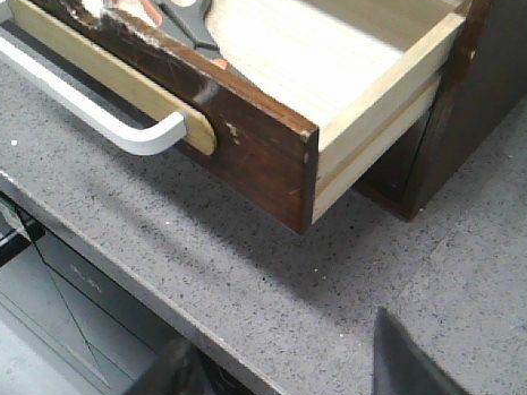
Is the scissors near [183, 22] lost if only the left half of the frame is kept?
no
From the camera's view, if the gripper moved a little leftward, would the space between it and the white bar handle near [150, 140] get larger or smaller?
smaller
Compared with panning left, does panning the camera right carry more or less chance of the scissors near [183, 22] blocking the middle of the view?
less
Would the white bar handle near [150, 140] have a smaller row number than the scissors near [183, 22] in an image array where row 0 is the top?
no
